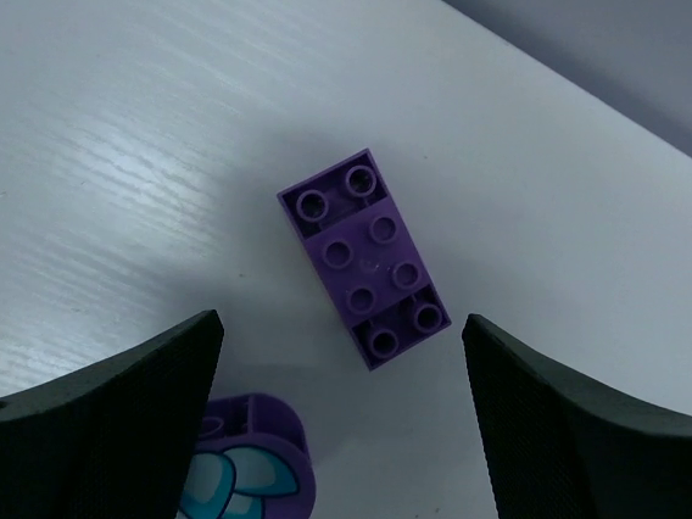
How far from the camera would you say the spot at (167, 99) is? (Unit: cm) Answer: 14.7
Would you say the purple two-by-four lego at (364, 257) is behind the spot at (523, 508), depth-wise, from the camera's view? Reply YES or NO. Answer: YES
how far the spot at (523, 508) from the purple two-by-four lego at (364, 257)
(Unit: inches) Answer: 3.0
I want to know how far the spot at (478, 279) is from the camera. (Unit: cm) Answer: 17.2
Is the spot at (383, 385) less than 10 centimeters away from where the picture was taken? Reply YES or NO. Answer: NO
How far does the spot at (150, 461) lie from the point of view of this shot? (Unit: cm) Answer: 10.2
